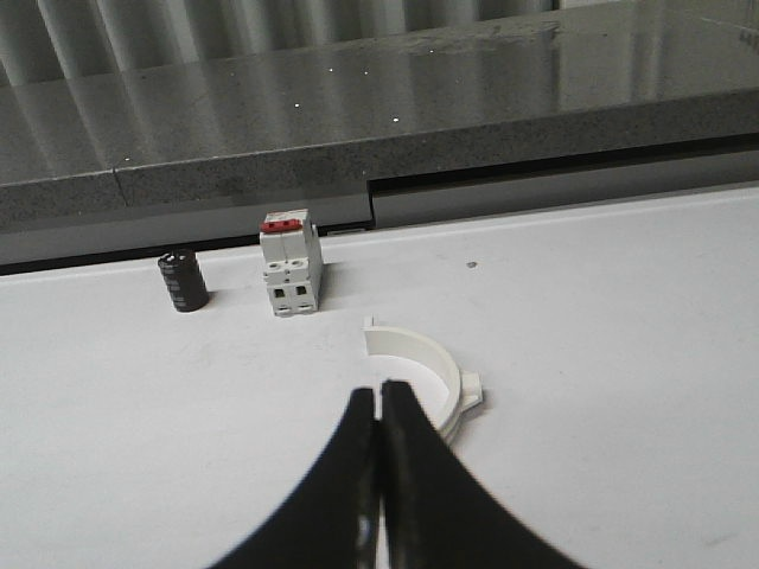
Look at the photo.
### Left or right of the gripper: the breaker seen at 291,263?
left

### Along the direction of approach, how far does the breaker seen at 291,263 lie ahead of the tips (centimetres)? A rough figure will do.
33

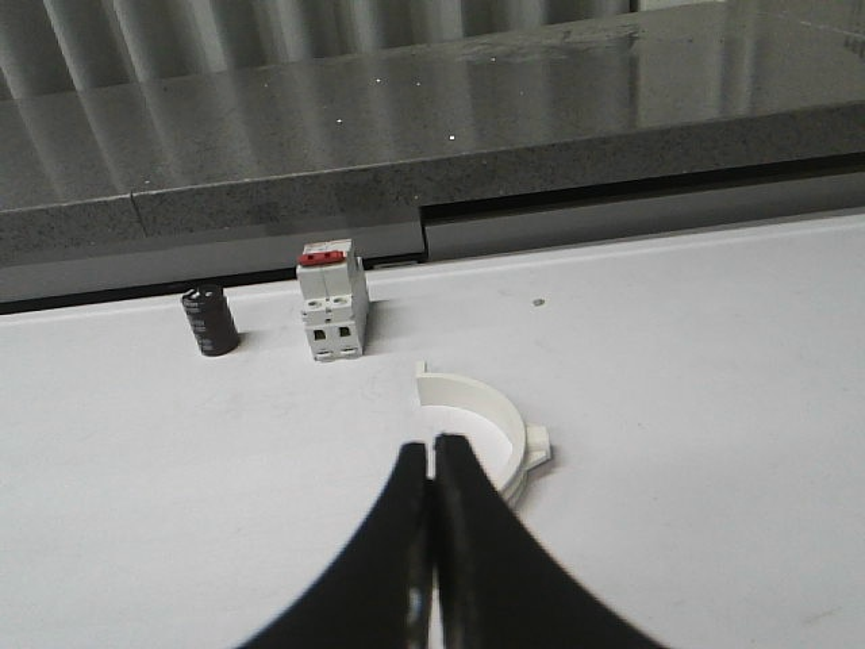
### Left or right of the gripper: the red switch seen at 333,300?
left

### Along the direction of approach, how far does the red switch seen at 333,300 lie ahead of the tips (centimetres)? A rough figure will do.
33

